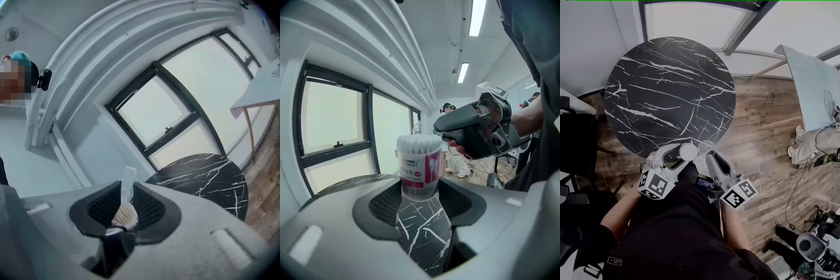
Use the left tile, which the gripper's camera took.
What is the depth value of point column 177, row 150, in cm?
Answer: Around 110.8 cm.
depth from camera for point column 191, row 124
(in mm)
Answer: I'd say 996 mm.
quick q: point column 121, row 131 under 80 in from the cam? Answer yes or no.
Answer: yes
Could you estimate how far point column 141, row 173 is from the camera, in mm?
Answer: I'd estimate 846 mm.
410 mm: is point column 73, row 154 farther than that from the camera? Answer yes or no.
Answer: yes
